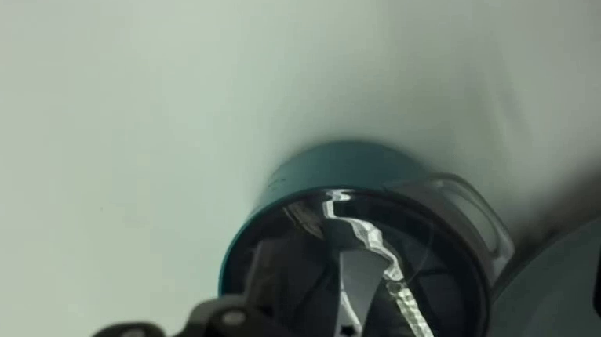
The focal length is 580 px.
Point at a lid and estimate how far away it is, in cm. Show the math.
Pixel: (347, 262)
Endpoints: (253, 218), (484, 331)
Size in the image = √((484 − 253)² + (331 − 218)²) = 257 px
Real size ≈ 10.7 cm
Distance = focal length × real size ÷ size in the image = 580 × 10.7 ÷ 257 = 24.1 cm
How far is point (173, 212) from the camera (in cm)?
33.1
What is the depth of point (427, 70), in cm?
29.0
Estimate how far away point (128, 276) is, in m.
0.35
